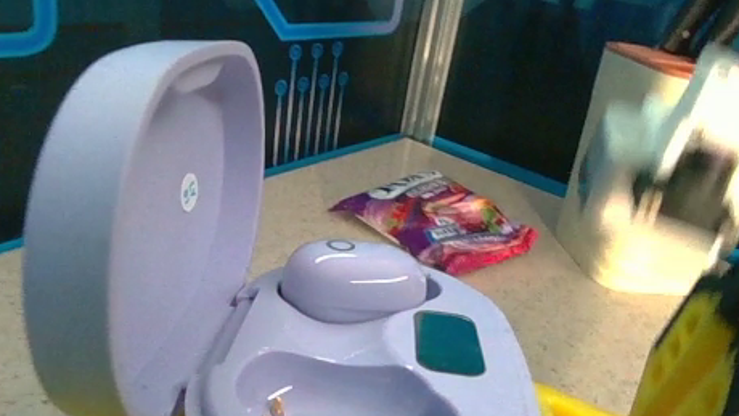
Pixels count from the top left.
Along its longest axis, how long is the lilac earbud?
2.1 cm
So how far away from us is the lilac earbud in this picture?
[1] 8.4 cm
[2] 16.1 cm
1
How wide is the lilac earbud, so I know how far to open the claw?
1.1 cm
